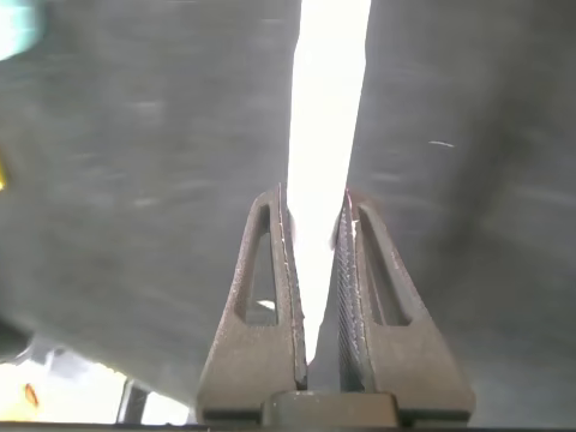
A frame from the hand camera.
distance from the spot at [508, 69] to the spot at [109, 57]? I need it in inches. No need to be exact. Number only. Answer: 9
Determine the distance from the spot at [324, 355] to the spot at [435, 220]. I need it in inches. No need to be exact. Number only. Answer: 6
I'd like the distance from the camera to the spot at [502, 317]. I need it in inches. No need to be exact. Number only. Answer: 9
Need to know if the spot at [509, 246] is further from the camera than the spot at [66, 30]. Yes or no? Answer: No.
How far into the scene is the spot at [324, 355], counting from the camera? I need it in inches. No need to be exact. Number only. Answer: 12
Estimate depth: the spot at [435, 220]. I need it in inches. No need to be exact. Number only. Answer: 9
